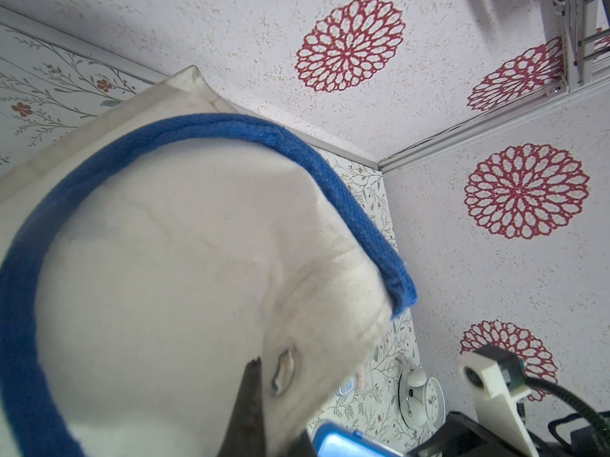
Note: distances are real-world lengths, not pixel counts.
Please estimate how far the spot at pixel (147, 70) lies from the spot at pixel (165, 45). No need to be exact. around 4 centimetres
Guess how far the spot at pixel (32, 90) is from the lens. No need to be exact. around 24 centimetres
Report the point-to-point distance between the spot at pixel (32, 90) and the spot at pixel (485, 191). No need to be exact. around 89 centimetres
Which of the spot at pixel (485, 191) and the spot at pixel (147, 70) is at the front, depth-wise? the spot at pixel (147, 70)
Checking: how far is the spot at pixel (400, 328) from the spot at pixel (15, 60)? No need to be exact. around 84 centimetres
